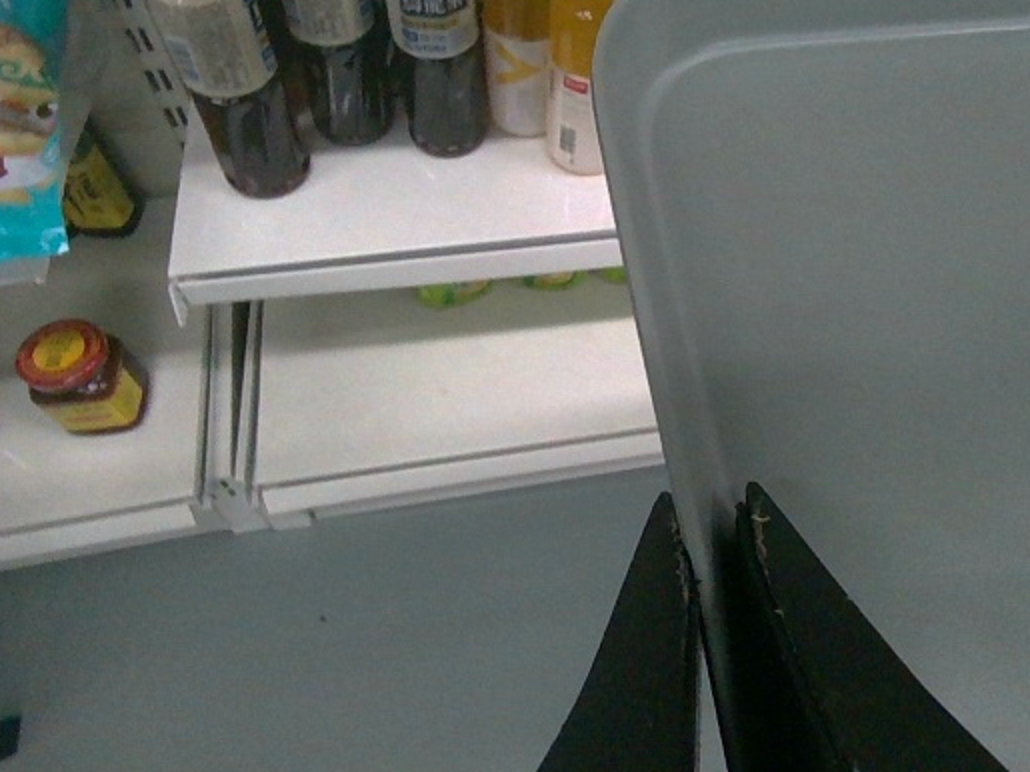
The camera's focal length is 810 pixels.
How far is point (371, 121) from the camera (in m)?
0.652
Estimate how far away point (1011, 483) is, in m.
0.107
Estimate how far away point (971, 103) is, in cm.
14.5
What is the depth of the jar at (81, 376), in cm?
70.1
